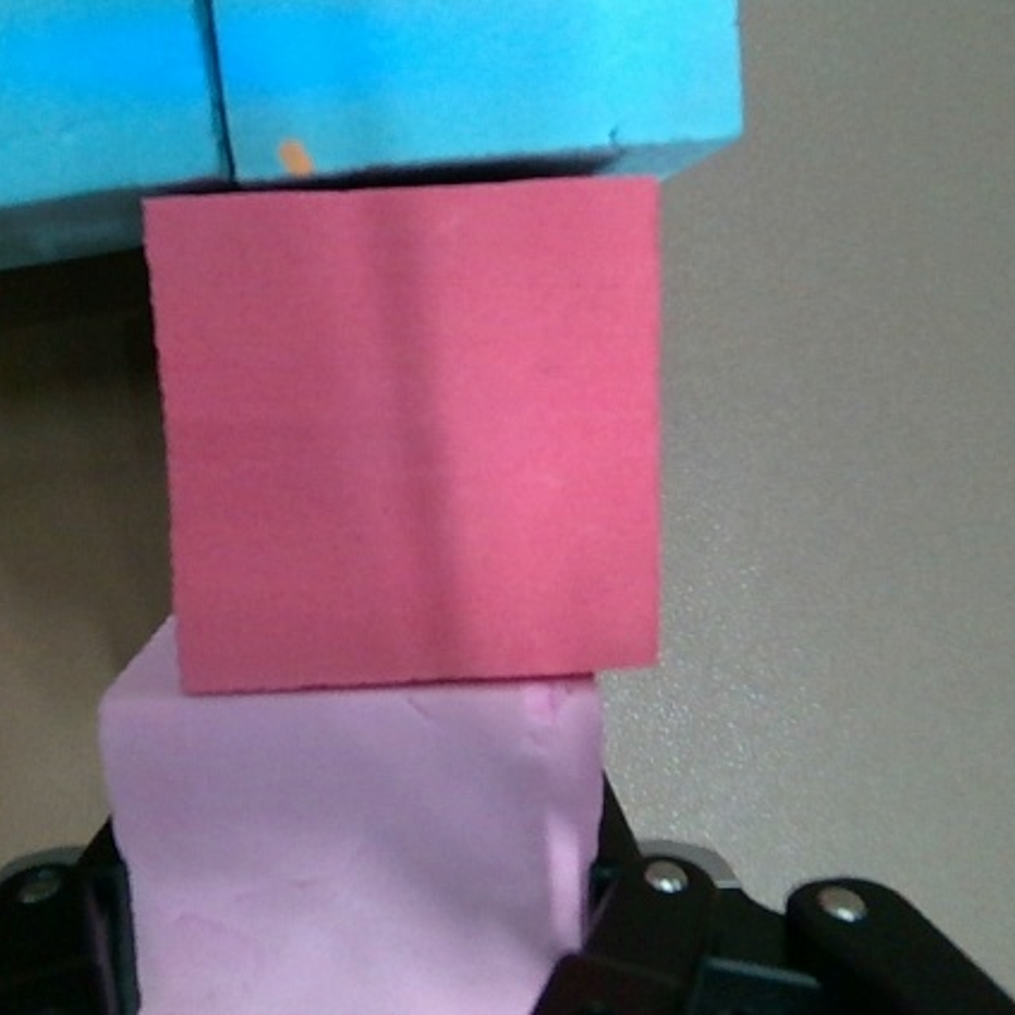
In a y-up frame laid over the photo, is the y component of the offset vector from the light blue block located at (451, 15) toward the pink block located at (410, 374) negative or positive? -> negative
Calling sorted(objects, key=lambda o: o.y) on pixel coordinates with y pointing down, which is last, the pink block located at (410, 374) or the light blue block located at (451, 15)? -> the pink block
